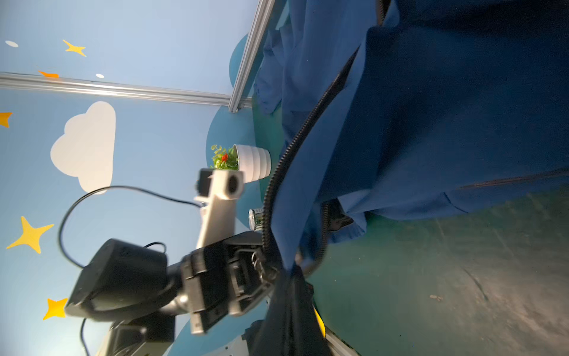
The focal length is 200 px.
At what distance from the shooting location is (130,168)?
0.720m

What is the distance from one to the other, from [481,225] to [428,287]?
9.2 cm

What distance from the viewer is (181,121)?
815 mm

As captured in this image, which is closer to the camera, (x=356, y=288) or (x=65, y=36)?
(x=356, y=288)

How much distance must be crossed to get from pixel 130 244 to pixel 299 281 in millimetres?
225

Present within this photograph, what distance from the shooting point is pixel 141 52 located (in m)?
0.610

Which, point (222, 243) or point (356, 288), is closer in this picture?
point (222, 243)

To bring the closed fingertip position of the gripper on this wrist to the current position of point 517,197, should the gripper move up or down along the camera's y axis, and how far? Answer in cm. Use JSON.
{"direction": "up", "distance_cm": 2.6}

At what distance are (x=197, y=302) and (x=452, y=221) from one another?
258 mm

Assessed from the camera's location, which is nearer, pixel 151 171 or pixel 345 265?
pixel 345 265

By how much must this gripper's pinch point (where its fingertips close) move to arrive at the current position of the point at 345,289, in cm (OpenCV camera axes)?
(10.9, 15.3, 25.7)

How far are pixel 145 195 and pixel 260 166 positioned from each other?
17.45 inches

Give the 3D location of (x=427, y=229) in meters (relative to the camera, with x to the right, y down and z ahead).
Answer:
(0.162, 0.068, 0.227)

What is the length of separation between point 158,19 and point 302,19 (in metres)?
0.460

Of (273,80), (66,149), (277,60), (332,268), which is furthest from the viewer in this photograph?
(66,149)

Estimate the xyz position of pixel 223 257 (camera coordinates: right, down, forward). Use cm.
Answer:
(-6.3, 8.9, 20.7)

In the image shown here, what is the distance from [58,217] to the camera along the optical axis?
2.052 feet

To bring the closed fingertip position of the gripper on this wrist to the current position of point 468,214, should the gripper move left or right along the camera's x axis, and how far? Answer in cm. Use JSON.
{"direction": "right", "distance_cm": 17.7}

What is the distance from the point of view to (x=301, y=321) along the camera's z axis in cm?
6.3

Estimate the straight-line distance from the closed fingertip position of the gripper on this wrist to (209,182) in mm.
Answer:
168

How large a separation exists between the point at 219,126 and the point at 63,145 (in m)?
0.506

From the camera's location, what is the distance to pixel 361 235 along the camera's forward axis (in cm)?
31.1

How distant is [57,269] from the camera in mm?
605

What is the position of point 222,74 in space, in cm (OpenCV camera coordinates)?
(-23.6, -32.5, 75.7)

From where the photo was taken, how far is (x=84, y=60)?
2.005ft

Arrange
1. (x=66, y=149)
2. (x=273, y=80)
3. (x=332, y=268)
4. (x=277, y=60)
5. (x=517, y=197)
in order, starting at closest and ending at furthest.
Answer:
(x=517, y=197) < (x=332, y=268) < (x=277, y=60) < (x=273, y=80) < (x=66, y=149)

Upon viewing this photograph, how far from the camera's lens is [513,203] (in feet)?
0.536
